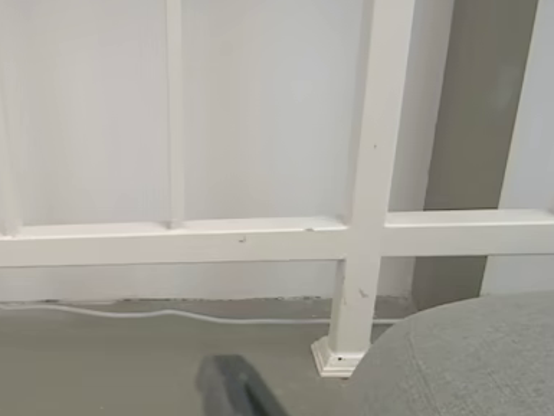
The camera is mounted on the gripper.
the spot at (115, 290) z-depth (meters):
1.050
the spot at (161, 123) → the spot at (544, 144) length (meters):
0.473
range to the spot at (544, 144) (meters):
1.030
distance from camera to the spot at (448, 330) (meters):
0.486
